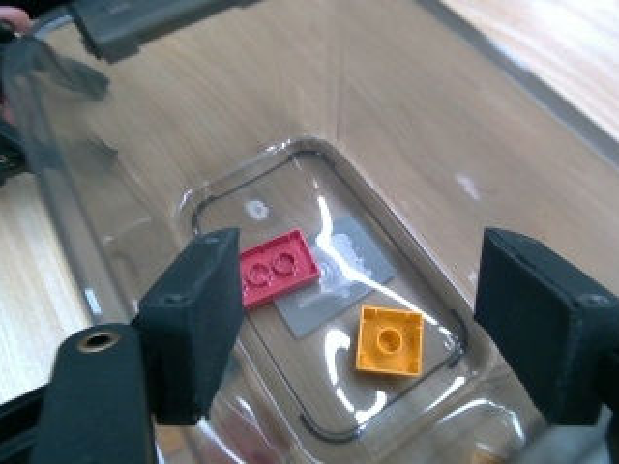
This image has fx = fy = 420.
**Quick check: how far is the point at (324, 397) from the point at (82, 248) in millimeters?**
147

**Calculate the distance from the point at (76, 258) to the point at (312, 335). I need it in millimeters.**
141

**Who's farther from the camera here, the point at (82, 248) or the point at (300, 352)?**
point at (300, 352)

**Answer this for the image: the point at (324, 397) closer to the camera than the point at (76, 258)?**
No.

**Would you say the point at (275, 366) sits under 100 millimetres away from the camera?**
No.

